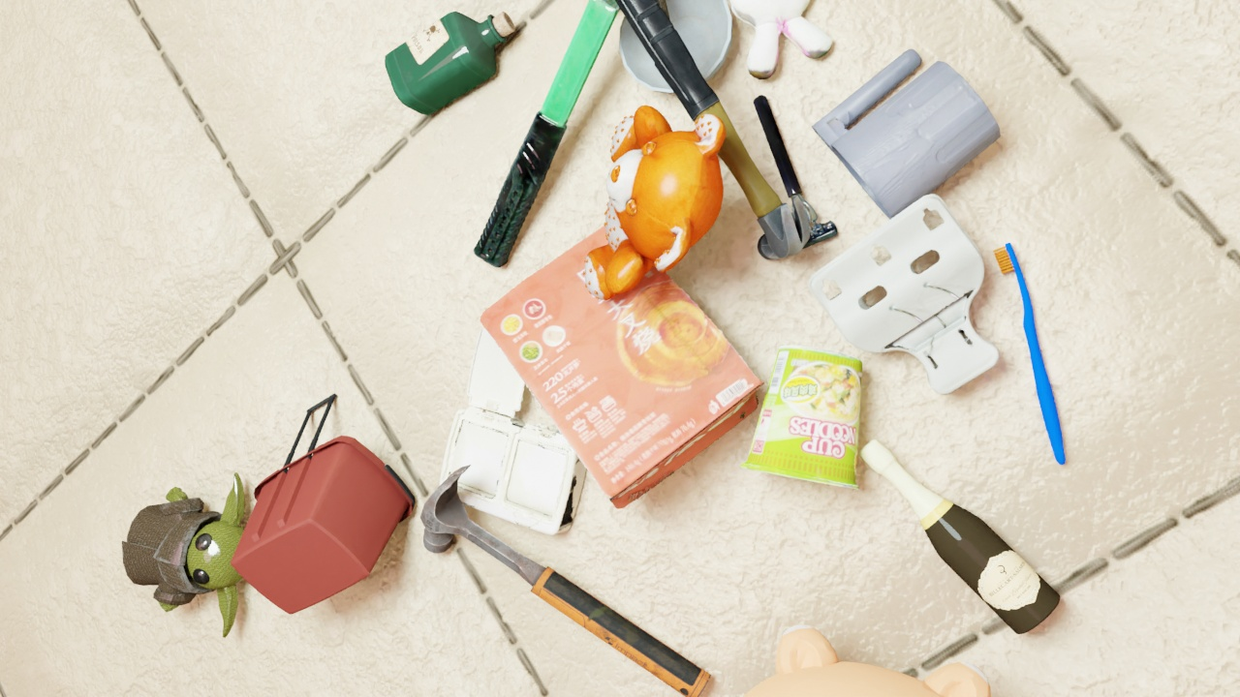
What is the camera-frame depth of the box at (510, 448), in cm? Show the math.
Edges: (481, 331), (565, 530)
Physical size across the view: about 21.2 cm
Size in the image = sqrt((565 - 481)^2 + (530 - 331)^2) = 216 px
Focal length: about 890 px
Distance = focal length * physical size / size in the image = 890 * 21.2 / 216 = 87.4 cm
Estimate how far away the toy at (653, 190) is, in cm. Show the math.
Edges: (651, 106), (605, 299)
Physical size across the view: about 16.1 cm
Size in the image = sqrt((651 - 605)^2 + (299 - 106)^2) = 198 px
Distance = focal length * physical size / size in the image = 890 * 16.1 / 198 = 72.4 cm
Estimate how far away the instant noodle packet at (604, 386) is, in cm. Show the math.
Edges: (552, 260), (697, 454)
Physical size across the view: about 21.5 cm
Size in the image = sqrt((697 - 552)^2 + (454 - 260)^2) = 242 px
Distance = focal length * physical size / size in the image = 890 * 21.5 / 242 = 79.1 cm
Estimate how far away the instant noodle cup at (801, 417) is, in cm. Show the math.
Edges: (801, 348), (802, 480)
Physical size across the view: about 11.1 cm
Size in the image = sqrt((802 - 801)^2 + (480 - 348)^2) = 132 px
Distance = focal length * physical size / size in the image = 890 * 11.1 / 132 = 74.8 cm
